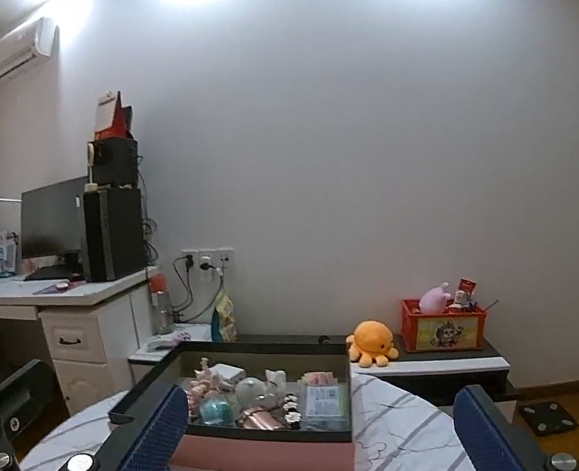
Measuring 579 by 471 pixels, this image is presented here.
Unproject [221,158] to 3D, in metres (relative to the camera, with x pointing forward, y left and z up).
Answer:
(1.531, 0.293, 0.339)

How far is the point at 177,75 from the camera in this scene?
153.3cm

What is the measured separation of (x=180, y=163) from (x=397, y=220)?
3.191 feet

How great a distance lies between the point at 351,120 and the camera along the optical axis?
4.750 feet

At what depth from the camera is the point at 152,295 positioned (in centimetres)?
147.5

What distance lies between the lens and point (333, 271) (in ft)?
4.937

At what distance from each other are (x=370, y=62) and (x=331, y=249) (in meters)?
0.838

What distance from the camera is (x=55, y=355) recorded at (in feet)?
3.698

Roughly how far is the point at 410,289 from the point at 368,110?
2.559 ft

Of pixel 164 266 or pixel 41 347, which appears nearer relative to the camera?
pixel 164 266

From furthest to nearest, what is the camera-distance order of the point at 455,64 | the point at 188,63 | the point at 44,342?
the point at 44,342
the point at 188,63
the point at 455,64

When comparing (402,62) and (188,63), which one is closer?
(402,62)

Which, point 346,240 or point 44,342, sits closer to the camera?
point 346,240

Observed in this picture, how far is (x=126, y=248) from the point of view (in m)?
1.397

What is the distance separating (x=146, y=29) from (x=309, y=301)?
159.7cm

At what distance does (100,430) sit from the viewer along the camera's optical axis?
37.3cm

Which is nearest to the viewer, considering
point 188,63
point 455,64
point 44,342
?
point 455,64

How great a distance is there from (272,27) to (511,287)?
1599mm

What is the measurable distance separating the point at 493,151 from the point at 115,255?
5.340 feet

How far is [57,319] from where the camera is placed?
3.626 feet

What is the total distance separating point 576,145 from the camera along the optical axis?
1.305 m

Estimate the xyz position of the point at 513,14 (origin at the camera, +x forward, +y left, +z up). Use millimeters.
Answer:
(1294, -1050, 1157)

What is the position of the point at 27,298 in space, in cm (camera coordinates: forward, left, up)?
(112.1, 102.7, -19.7)
